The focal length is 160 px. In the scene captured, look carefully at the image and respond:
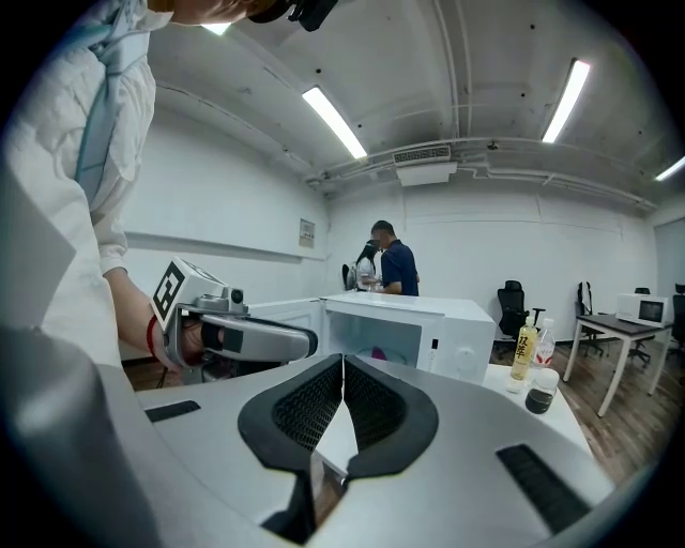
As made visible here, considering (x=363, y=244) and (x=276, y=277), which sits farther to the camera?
(x=363, y=244)

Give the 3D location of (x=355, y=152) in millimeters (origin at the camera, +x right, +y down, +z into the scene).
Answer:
(160, -1665, 1865)

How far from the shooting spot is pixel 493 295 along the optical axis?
6.746 ft

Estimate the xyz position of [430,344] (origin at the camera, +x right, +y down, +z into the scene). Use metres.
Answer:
(0.182, 0.144, 0.300)

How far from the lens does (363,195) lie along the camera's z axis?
3.195 meters

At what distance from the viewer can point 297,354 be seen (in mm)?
118

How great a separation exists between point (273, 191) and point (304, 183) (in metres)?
0.796

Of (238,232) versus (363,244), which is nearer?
(238,232)

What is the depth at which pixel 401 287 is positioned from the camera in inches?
43.59

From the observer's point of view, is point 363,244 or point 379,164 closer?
point 379,164

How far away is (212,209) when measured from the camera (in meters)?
1.619

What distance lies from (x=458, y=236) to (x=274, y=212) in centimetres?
309.6

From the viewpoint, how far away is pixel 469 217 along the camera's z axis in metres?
2.244

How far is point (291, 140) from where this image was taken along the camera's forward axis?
200.7cm

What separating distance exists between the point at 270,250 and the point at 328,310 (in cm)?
230.8

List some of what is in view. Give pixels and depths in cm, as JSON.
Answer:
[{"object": "microwave", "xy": [438, 321], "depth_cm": 29.3}]

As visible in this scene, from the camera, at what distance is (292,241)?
9.222ft

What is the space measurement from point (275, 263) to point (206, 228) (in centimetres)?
120.0
